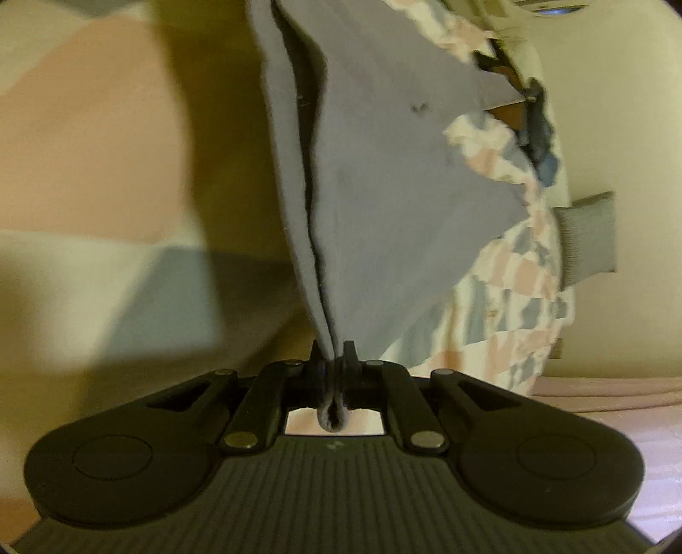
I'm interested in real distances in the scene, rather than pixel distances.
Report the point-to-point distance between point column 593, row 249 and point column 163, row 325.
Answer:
171.0cm
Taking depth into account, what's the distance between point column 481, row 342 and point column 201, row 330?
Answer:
47.3cm
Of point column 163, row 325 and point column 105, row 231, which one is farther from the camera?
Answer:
point column 163, row 325
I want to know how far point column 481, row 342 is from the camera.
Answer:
48.7cm
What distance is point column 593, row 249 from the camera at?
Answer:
117.3cm
